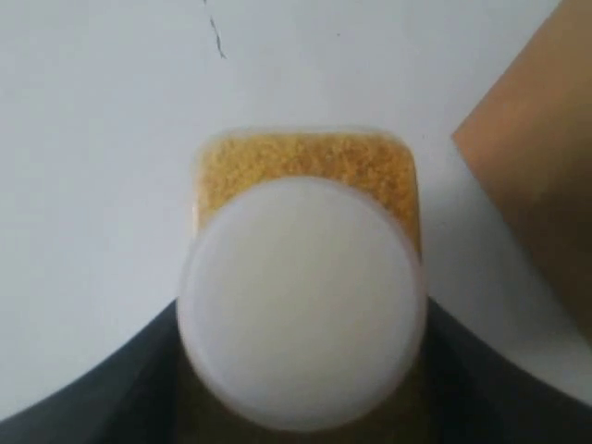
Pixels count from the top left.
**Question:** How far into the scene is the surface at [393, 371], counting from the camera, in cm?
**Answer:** The depth is 7.1 cm.

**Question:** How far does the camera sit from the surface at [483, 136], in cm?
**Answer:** It's 22.4 cm away.

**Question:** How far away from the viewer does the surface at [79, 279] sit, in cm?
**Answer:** 25.7 cm, roughly.

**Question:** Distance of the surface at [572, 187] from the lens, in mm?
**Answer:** It's roughly 166 mm from the lens.

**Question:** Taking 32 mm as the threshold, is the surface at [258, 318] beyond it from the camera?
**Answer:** Yes.

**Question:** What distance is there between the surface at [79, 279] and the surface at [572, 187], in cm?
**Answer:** Straight line: 24.3 cm.

